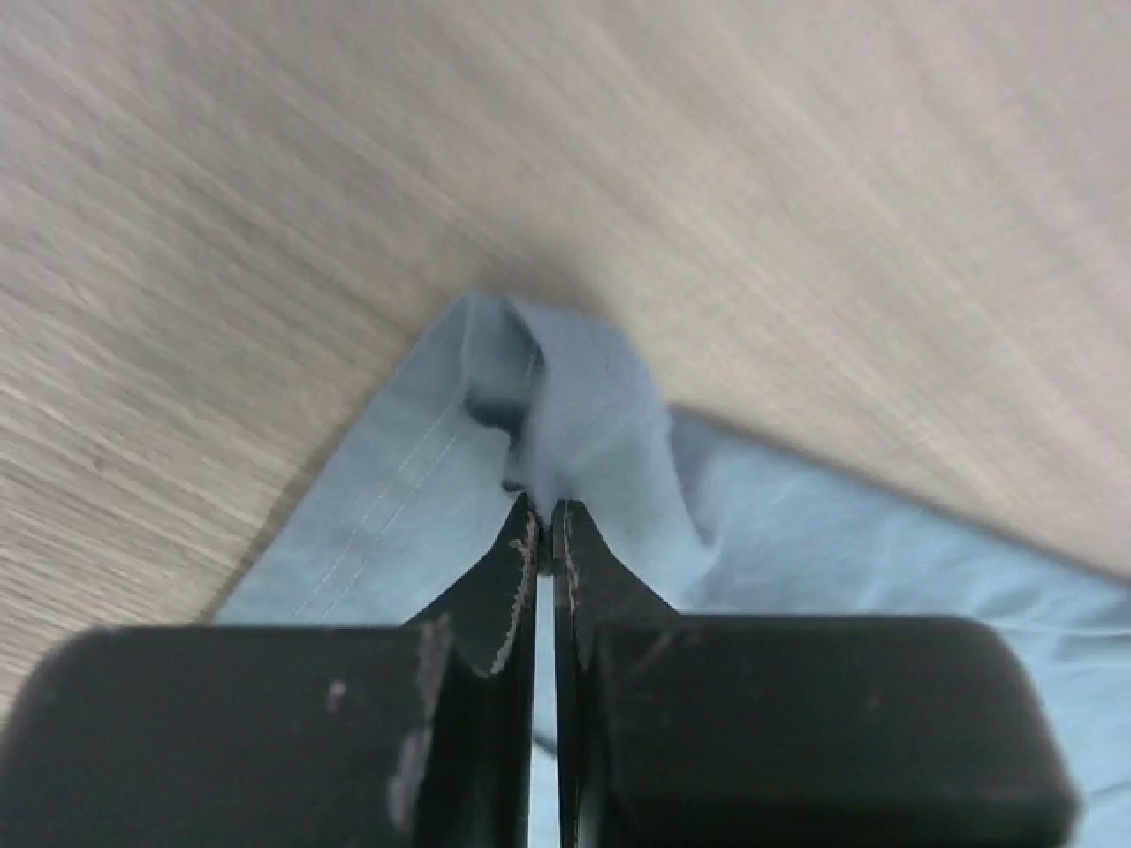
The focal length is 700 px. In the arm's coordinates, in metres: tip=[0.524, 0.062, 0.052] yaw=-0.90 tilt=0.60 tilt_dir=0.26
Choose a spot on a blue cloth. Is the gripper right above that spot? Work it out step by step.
Blue cloth: pixel (527, 396)
Where the gripper would land: (529, 476)
Error right in the picture ≈ 0.001 m
Error up in the picture ≈ 0.019 m
Picture right, in the arm's axes = (cos(yaw), sin(yaw)) = (cos(-0.90), sin(-0.90)) = (0.622, -0.783)
Picture up, in the arm's axes = (-sin(yaw), cos(yaw)) = (0.783, 0.622)
Move = error right · picture right + error up · picture up = 0.001 · (0.622, -0.783) + 0.019 · (0.783, 0.622) = (0.015, 0.011) m
Goal = tip + move = (0.524, 0.062) + (0.015, 0.011) = (0.539, 0.073) m
Length of the move = √(0.015² + 0.011²) = 0.019 m
Lined up (within 0.02 m)? 0.019 < 0.02, so yes
